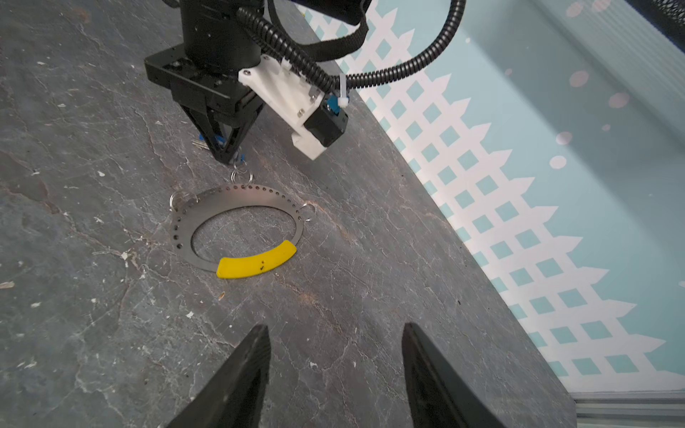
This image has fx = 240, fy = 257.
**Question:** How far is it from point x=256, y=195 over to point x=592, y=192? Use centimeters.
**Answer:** 52.0 cm

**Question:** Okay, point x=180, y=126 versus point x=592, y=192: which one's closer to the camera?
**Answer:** point x=180, y=126

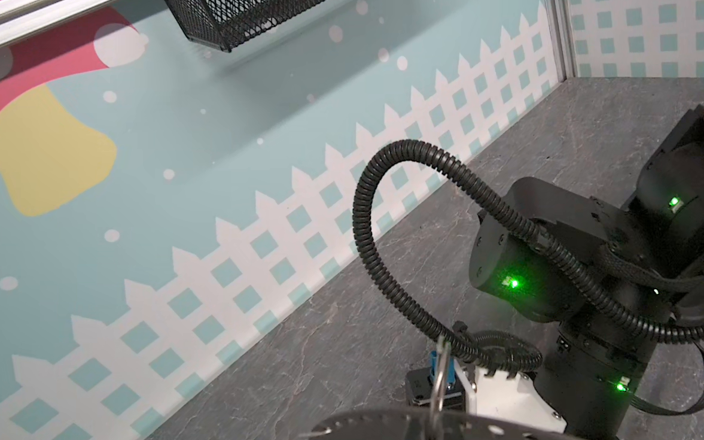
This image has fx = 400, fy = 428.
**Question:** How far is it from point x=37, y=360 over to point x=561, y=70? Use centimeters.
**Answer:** 98.1 cm

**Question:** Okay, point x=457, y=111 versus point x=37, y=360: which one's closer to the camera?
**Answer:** point x=37, y=360

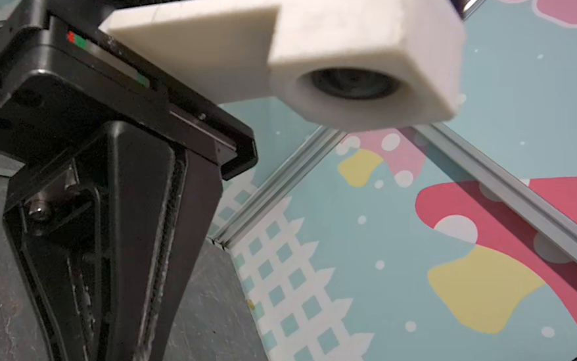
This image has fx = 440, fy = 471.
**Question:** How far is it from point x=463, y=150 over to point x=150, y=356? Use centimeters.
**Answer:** 69.8 cm

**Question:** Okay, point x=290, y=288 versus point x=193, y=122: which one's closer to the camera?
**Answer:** point x=193, y=122

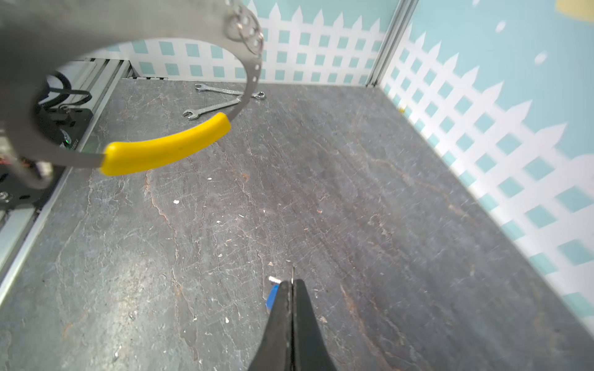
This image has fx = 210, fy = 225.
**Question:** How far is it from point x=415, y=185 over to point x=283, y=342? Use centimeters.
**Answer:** 43.2 cm

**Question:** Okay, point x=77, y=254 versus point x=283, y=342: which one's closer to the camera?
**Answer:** point x=283, y=342

